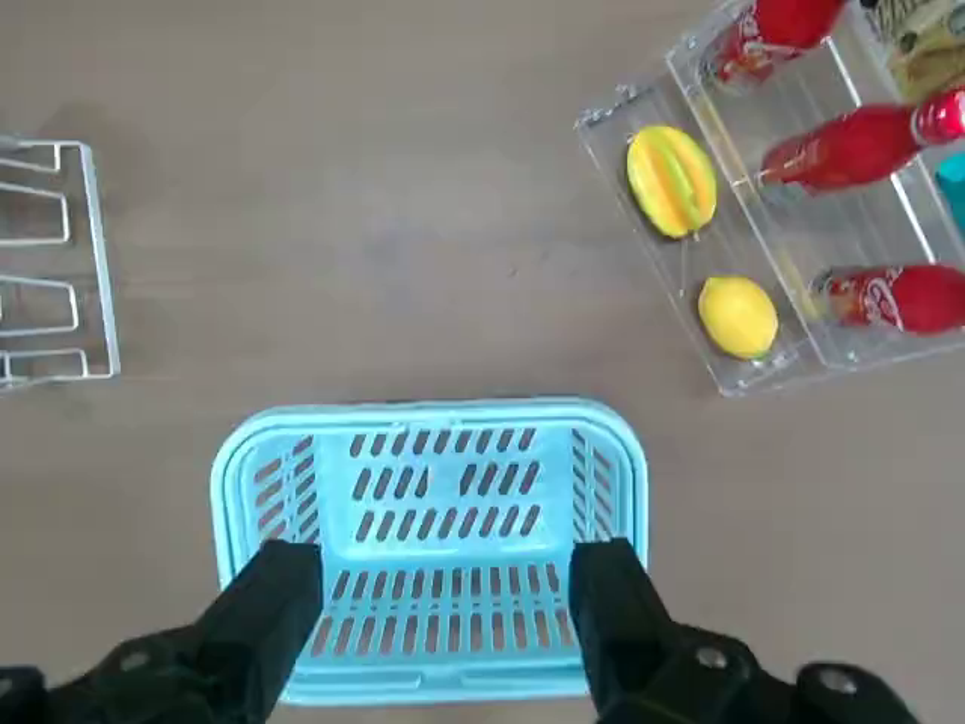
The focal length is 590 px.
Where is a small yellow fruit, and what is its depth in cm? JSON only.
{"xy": [739, 317], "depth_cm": 52.6}
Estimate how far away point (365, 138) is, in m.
0.561
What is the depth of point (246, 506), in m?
0.443
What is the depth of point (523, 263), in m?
0.580
